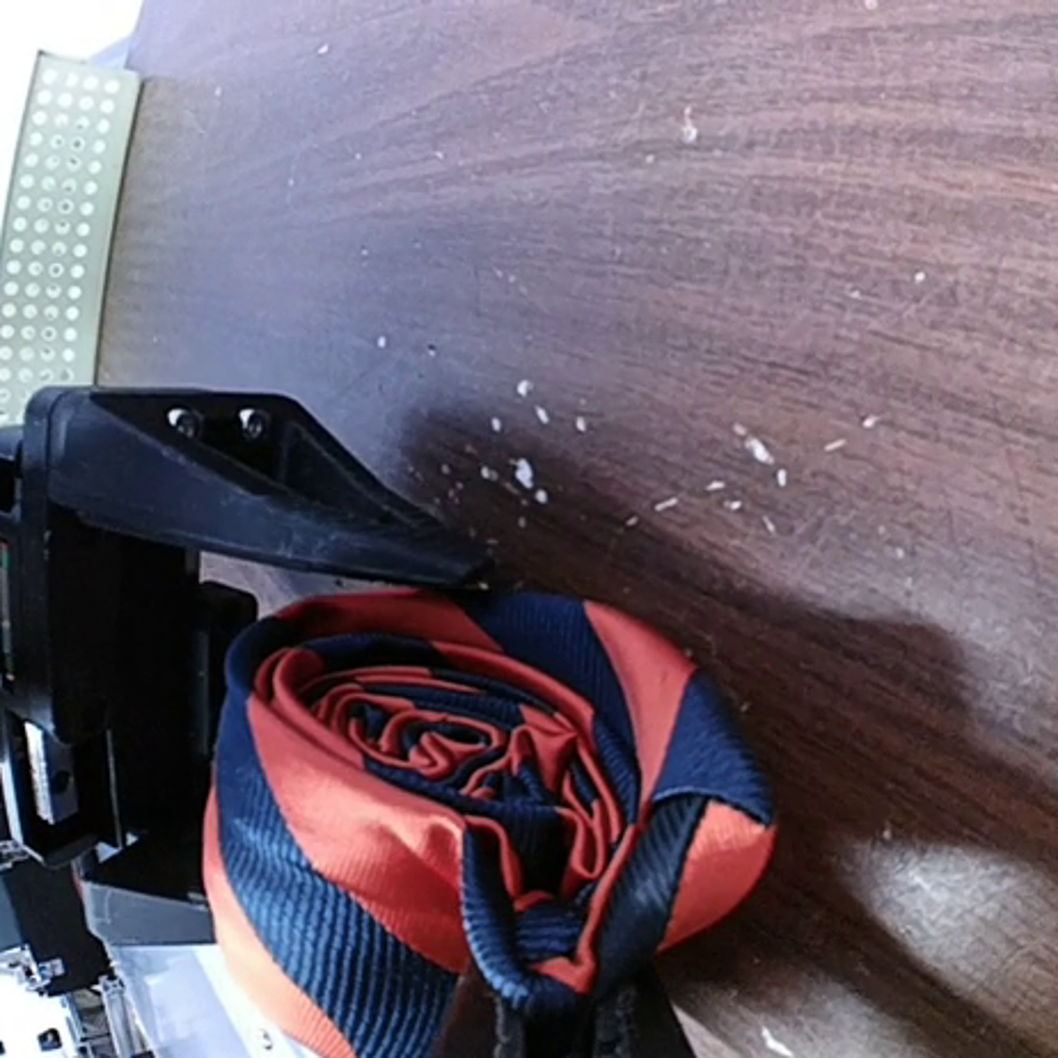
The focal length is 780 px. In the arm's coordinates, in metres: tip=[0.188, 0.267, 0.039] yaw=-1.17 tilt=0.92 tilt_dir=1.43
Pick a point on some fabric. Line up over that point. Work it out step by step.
Fabric: at (504, 784)
Spot straight below the gripper: (562, 961)
Offset right in the image ≈ -0.002 m
Offset up in the image ≈ 0.026 m
Image right, in the arm's axes = (cos(yaw), sin(yaw)) = (cos(-1.17), sin(-1.17)) = (0.390, -0.921)
Image up, in the arm's axes = (-sin(yaw), cos(yaw)) = (0.921, 0.390)
Move = offset right * image right + offset up * image up = -0.002 * (0.390, -0.921) + 0.026 * (0.921, 0.390) = (0.023, 0.012) m
Goal = tip + move = (0.188, 0.267) + (0.023, 0.012) = (0.211, 0.279) m
Distance to move = sqrt(0.023^2 + 0.012^2) = 0.026 m
Lined up already (within 0.02 m)? 0.026 >= 0.02, so no
